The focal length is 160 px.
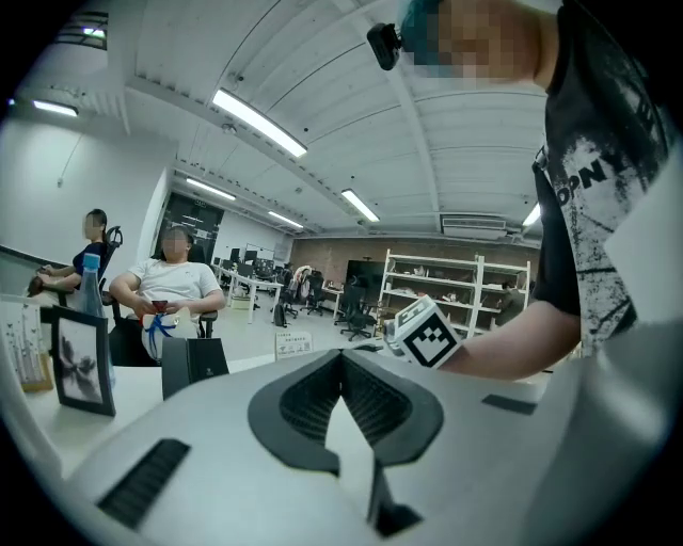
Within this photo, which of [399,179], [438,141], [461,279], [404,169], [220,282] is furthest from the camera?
[220,282]

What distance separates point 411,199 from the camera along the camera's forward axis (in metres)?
2.919

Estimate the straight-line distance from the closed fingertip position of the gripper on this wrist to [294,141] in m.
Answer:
2.114

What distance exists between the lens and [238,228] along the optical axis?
173.22 inches

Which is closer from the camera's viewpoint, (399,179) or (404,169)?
(404,169)

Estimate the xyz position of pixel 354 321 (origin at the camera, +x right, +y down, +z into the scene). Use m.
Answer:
(0.296, 0.994, 3.125)

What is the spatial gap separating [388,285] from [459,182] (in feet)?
8.145

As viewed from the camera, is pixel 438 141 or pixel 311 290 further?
pixel 311 290

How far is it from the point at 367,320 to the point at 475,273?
253.8 cm

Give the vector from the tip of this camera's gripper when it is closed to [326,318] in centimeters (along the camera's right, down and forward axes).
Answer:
(-37.0, 115.1, 394.9)

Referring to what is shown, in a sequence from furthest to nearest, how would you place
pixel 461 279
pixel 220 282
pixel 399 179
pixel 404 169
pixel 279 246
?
pixel 279 246 > pixel 220 282 > pixel 461 279 > pixel 399 179 > pixel 404 169

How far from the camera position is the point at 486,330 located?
2.477 meters

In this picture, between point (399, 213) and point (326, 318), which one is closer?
point (399, 213)

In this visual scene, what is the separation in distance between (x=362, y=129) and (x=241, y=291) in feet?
12.077

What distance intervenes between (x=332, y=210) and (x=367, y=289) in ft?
7.580

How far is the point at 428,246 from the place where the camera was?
3763mm

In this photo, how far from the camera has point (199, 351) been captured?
23.2cm

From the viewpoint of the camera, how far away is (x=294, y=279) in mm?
3785

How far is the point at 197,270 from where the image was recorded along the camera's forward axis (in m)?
0.839

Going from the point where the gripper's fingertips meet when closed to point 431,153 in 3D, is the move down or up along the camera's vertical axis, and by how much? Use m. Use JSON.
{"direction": "up", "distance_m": 1.625}

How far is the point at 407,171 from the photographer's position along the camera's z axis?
2158mm

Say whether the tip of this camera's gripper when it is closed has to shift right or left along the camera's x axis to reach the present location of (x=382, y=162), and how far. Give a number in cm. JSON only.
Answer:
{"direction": "right", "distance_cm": 63.2}

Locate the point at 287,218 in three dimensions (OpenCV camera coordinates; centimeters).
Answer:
(-149.1, -154.0, 433.3)

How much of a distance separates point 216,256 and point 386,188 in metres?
4.879

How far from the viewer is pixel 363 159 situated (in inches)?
83.60

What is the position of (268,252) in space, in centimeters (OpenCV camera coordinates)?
(-228.9, -63.4, 487.4)

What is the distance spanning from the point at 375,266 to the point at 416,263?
3.513 feet
